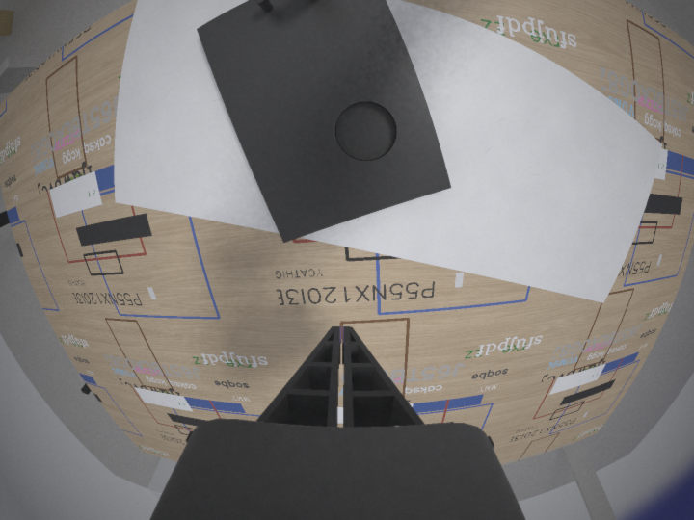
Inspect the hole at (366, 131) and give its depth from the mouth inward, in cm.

1

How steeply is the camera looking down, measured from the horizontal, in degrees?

65

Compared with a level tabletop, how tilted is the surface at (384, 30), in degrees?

0

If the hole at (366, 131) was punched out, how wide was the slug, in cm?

5

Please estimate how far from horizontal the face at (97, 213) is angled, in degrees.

0

